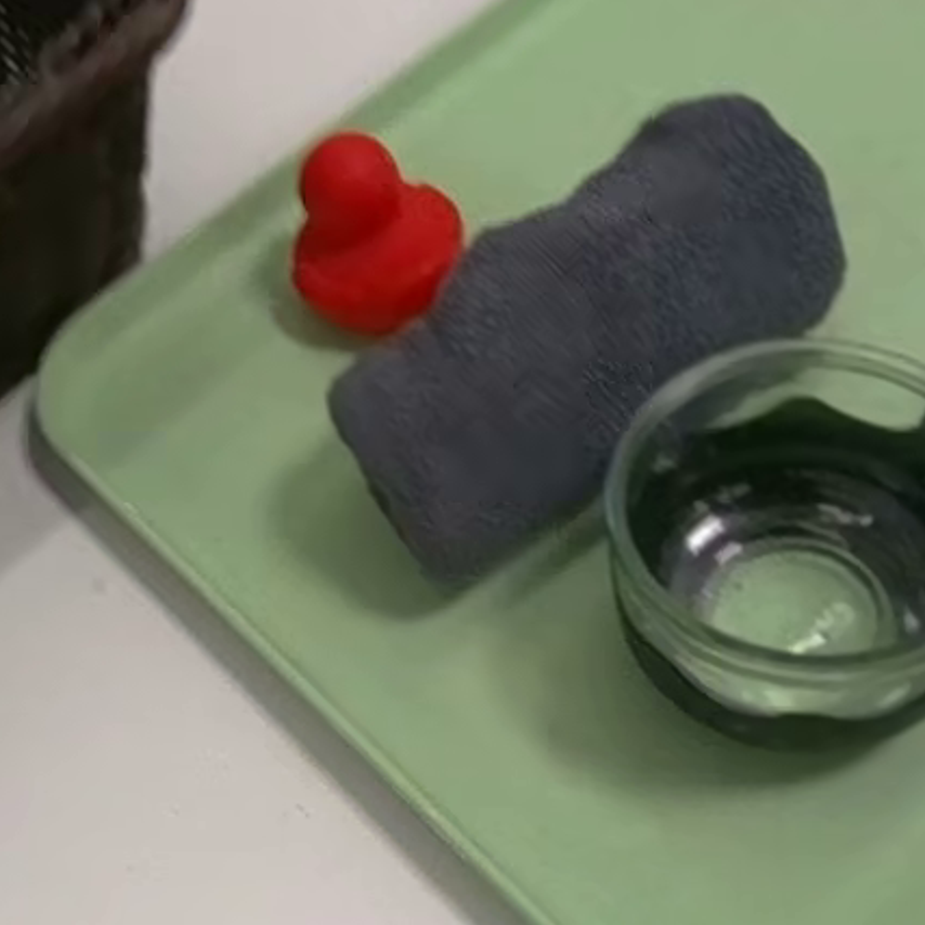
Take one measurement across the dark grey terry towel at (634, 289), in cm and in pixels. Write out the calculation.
Physical size ≈ 12.2 cm
Edge pixels: (377, 494), (806, 154)
Size in the image = sqrt((806 - 377)^2 + (494 - 154)^2) = 547 px
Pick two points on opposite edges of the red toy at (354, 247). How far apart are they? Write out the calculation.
Physical size ≈ 4.0 cm
Edge pixels: (308, 304), (408, 182)
Size in the image = sqrt((408 - 308)^2 + (304 - 182)^2) = 158 px
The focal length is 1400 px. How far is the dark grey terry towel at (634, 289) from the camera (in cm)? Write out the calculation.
Distance = focal length * physical size / size in the image = 1400 * 12.2 / 547 = 31.2 cm
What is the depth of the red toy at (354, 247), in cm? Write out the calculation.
Distance = focal length * physical size / size in the image = 1400 * 4.0 / 158 = 35.4 cm
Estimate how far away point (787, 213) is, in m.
0.307
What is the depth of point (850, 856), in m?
0.273
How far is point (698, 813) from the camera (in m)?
0.284
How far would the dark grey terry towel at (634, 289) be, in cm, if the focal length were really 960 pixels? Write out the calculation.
Distance = focal length * physical size / size in the image = 960 * 12.2 / 547 = 21.4 cm
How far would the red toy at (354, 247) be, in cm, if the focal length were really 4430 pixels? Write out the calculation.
Distance = focal length * physical size / size in the image = 4430 * 4.0 / 158 = 112.2 cm
